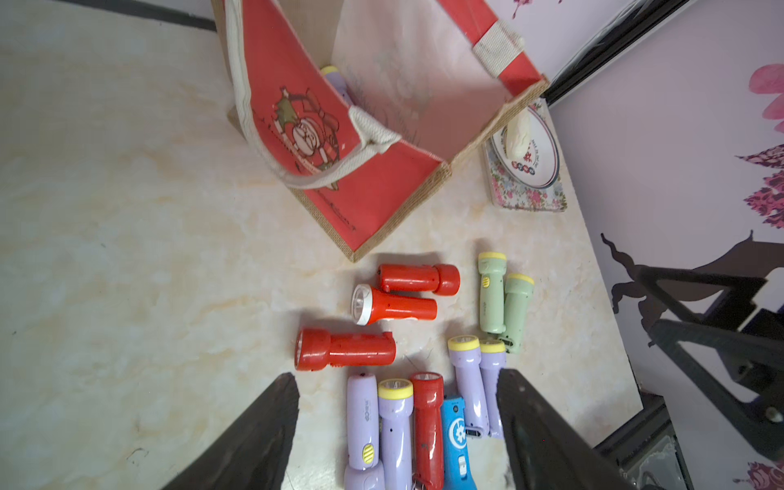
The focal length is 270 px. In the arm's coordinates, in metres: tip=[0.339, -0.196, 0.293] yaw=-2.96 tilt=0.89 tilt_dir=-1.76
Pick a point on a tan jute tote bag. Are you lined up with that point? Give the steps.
Tan jute tote bag: pixel (373, 186)
Spot straight below the gripper: (307, 355)
Gap right in the image ≈ 0.030 m
Gap up in the image ≈ 0.142 m
Image right, in the arm's axes = (cos(yaw), sin(yaw)) = (cos(-2.96), sin(-2.96)) = (-0.984, -0.181)
Image up, in the arm's axes = (-sin(yaw), cos(yaw)) = (0.181, -0.984)
Move = gap right × image right + gap up × image up = 0.030 × (-0.984, -0.181) + 0.142 × (0.181, -0.984) = (-0.004, -0.145) m
New position = tip + move = (0.339, -0.196) + (-0.004, -0.145) = (0.335, -0.341) m
Distance to move = √((-0.004)² + (-0.145)²) = 0.145 m
Lined up (within 0.02 m)? 0.145 ≥ 0.02, so no
